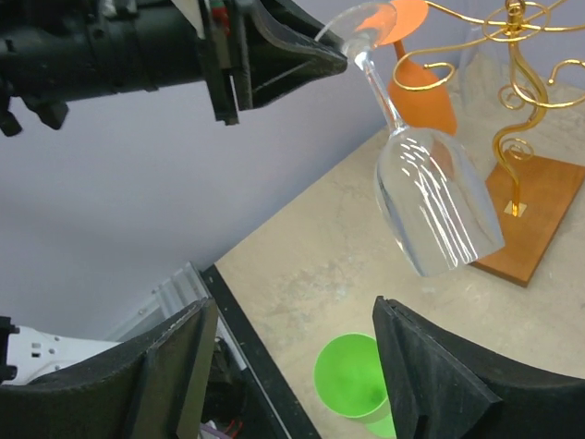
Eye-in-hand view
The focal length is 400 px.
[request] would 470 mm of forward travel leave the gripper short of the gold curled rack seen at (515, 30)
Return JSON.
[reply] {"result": false}
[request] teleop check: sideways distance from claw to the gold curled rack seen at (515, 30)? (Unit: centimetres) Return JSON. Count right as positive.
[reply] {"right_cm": 20.9}
